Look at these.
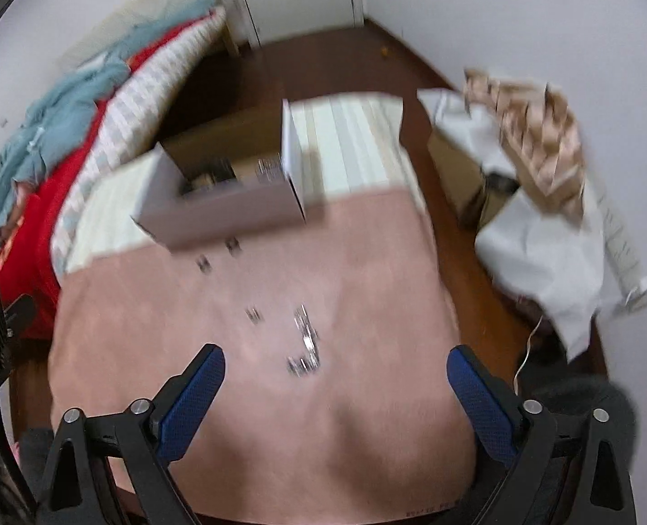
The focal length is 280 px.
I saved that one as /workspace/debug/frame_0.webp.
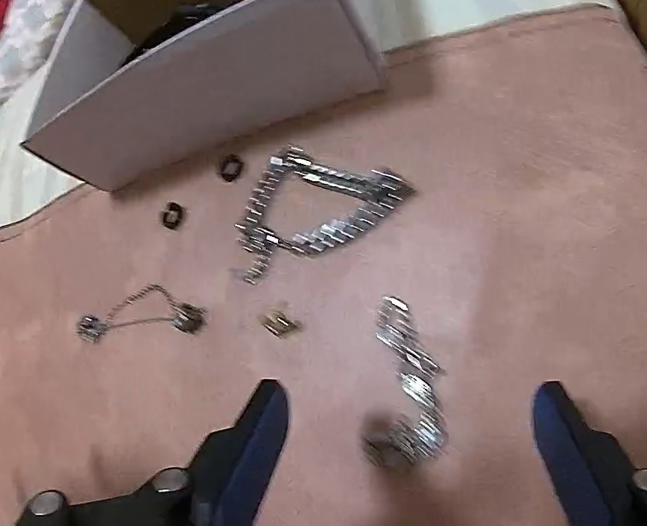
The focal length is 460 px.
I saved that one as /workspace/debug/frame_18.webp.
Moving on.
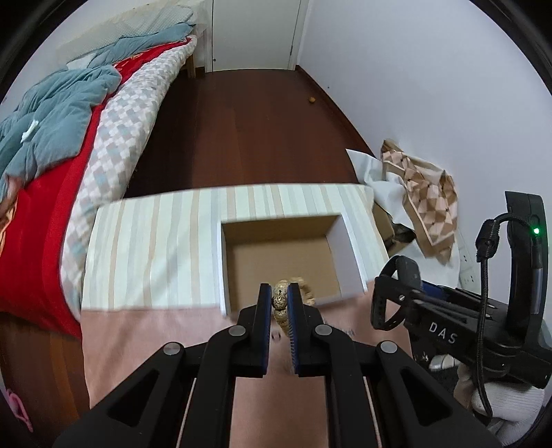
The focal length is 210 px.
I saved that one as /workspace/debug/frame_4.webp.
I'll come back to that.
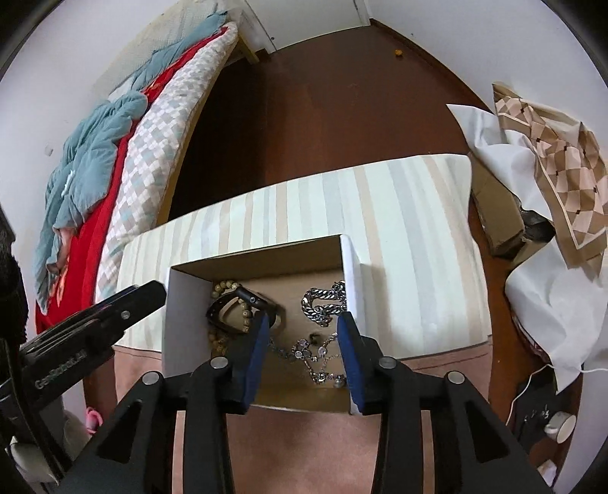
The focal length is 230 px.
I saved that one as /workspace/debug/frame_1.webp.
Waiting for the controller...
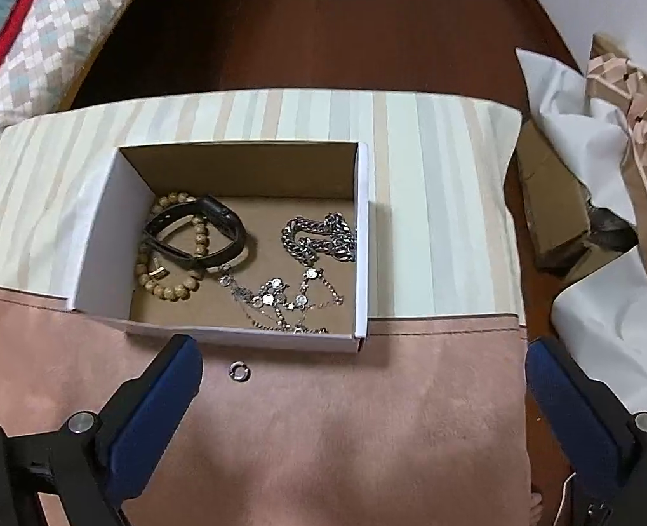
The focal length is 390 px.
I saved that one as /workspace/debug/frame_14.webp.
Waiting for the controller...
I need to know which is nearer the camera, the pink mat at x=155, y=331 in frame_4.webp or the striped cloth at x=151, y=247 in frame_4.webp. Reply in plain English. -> Of the two, the pink mat at x=155, y=331 in frame_4.webp and the striped cloth at x=151, y=247 in frame_4.webp, the one nearest the camera is the pink mat.
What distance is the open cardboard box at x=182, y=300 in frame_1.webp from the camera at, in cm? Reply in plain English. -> The open cardboard box at x=182, y=300 in frame_1.webp has a depth from the camera of 22.0 cm.
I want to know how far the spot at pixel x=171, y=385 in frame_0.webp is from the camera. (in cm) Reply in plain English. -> The photo places the spot at pixel x=171, y=385 in frame_0.webp at a depth of 7.6 cm.
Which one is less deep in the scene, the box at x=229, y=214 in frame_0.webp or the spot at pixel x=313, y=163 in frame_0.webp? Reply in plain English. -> Of the box at x=229, y=214 in frame_0.webp and the spot at pixel x=313, y=163 in frame_0.webp, nearest the camera position is the box at x=229, y=214 in frame_0.webp.
